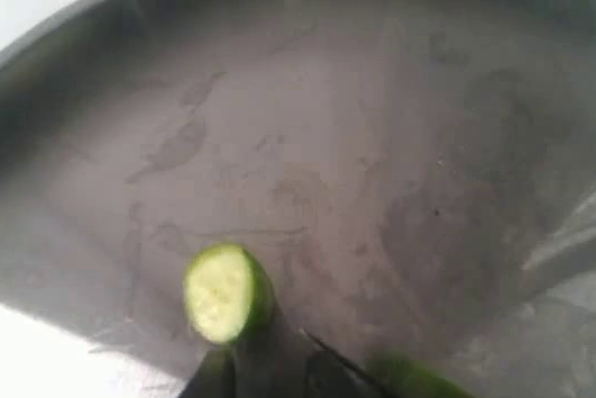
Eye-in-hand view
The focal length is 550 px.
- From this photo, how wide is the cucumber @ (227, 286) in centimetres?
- ~2.0 centimeters
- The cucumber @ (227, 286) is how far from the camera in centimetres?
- ~12.3 centimeters
